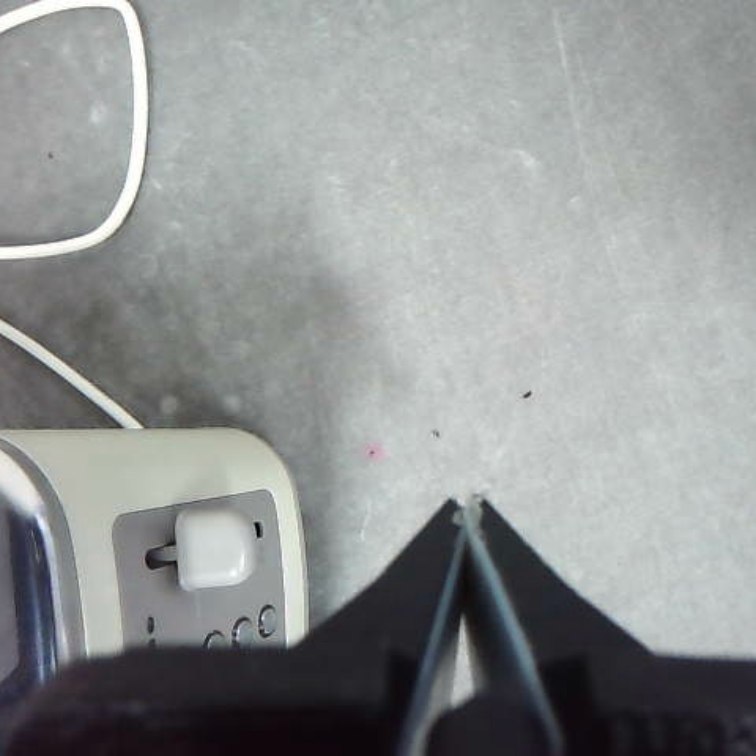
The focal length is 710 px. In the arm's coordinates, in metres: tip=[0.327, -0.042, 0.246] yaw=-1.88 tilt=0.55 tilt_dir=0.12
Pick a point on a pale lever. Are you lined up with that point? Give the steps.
Pale lever: at (216, 548)
Where the gripper would land: (589, 484)
Offset right in the image ≈ -0.120 m
Offset up in the image ≈ -0.022 m
Image right, in the arm's axes = (cos(yaw), sin(yaw)) = (cos(-1.88), sin(-1.88)) = (-0.304, -0.953)
Image up, in the arm's axes = (-sin(yaw), cos(yaw)) = (0.953, -0.304)
Move = offset right * image right + offset up * image up = -0.120 * (-0.304, -0.953) + (-0.022) * (0.953, -0.304) = (0.016, 0.121) m
Goal = tip + move = (0.327, -0.042) + (0.016, 0.121) = (0.343, 0.079) m
Distance to move = sqrt(0.016^2 + 0.121^2) = 0.122 m
Lined up (within 0.02 m)? 0.122 >= 0.02, so no
